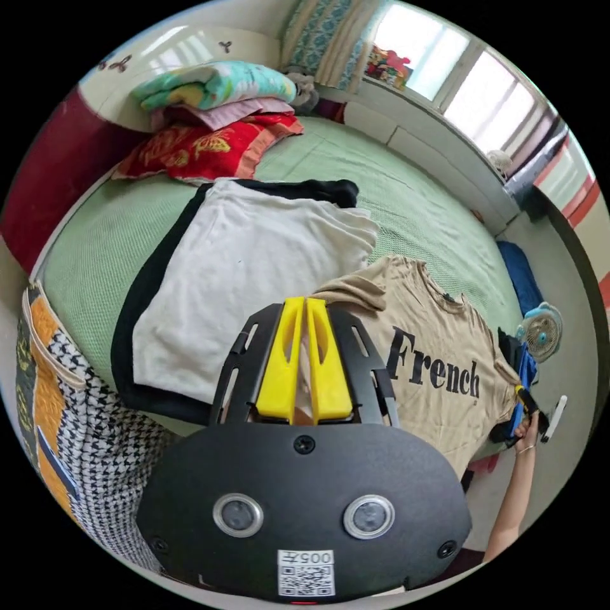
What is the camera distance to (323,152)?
0.55 m

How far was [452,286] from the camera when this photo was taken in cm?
43.8

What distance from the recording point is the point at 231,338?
19.2 cm

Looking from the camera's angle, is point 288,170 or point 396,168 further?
point 396,168

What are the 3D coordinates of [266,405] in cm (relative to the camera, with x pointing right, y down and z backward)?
(-1.7, 3.8, -6.4)

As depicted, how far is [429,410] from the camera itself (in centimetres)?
28.8

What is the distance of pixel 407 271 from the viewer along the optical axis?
1.268 feet

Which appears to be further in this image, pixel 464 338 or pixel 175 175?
pixel 464 338

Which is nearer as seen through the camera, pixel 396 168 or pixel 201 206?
pixel 201 206

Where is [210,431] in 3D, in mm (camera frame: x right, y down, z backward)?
(-34, 42, -47)

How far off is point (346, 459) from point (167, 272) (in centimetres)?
22.4

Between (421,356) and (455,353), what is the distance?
143 mm

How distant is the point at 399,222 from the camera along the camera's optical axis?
0.46m

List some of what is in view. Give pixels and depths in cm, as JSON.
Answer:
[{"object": "light brown t-shirt", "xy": [438, 343], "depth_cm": 34.8}]

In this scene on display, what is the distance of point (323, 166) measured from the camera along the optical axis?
0.49m

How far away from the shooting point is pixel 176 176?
0.31 metres

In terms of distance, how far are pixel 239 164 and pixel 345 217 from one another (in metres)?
0.34

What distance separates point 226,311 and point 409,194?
838mm
